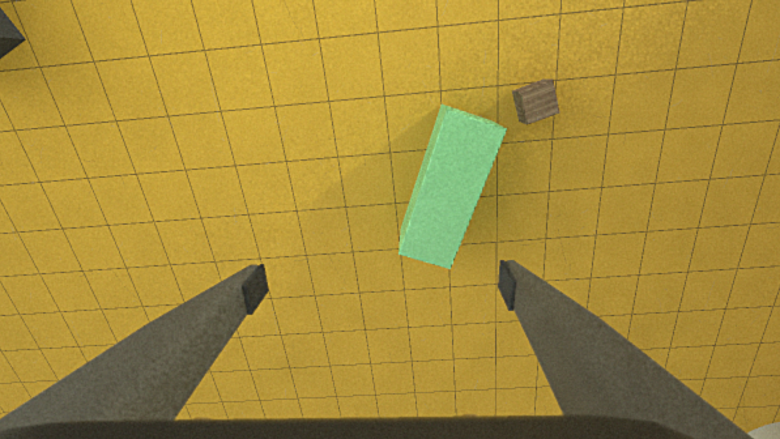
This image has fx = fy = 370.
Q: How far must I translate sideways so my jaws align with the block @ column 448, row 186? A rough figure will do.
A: Best guess: 3 cm to the right.
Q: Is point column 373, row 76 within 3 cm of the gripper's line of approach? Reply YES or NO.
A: NO
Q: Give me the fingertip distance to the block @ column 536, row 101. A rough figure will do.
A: Distance is 17 cm.
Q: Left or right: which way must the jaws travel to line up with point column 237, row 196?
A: Going by the photo, left.
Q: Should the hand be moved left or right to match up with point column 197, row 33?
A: The answer is left.
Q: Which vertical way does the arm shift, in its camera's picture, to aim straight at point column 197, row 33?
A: Up from the camera's view.
